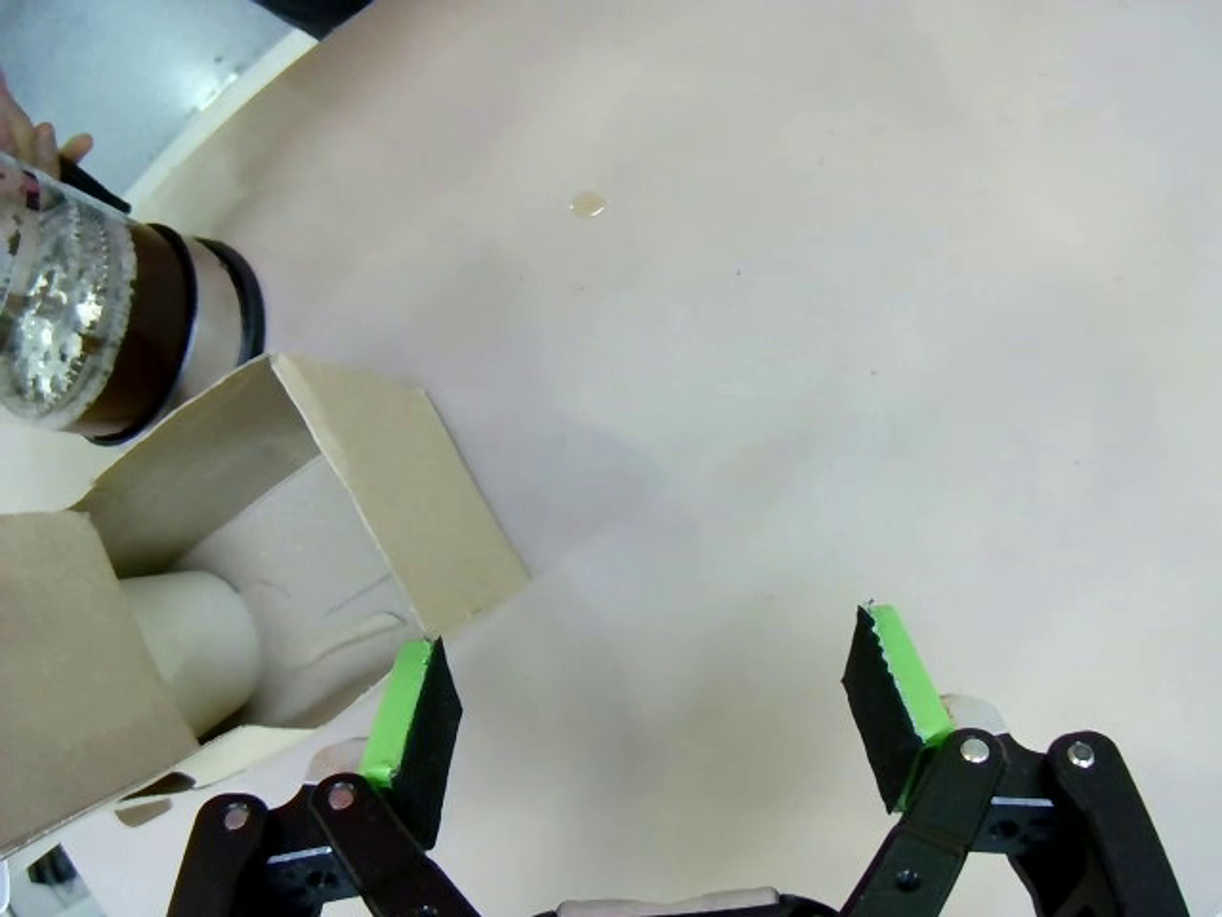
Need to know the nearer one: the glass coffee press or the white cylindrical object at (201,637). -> glass coffee press
